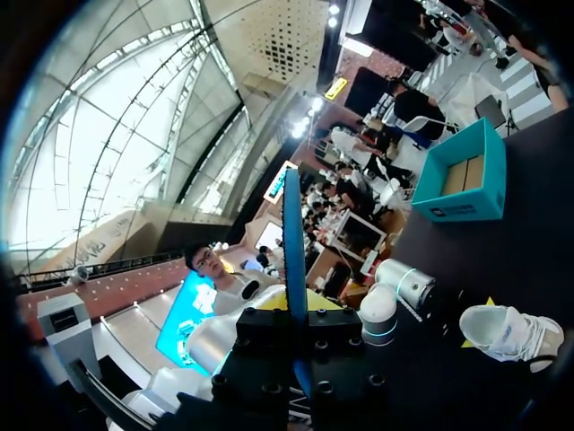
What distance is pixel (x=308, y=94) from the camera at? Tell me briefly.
556 cm, roughly.
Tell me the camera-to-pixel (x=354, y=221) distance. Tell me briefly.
I'd estimate 270 cm.
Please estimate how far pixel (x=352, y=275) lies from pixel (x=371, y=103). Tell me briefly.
approx 551 cm
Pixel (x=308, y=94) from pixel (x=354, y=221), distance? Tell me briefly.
529 cm
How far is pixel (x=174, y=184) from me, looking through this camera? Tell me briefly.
About 436 cm.
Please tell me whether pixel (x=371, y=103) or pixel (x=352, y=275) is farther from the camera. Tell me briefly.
Pixel (x=371, y=103) is farther.
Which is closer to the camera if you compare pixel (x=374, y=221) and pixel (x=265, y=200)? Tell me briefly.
Closer: pixel (x=374, y=221)
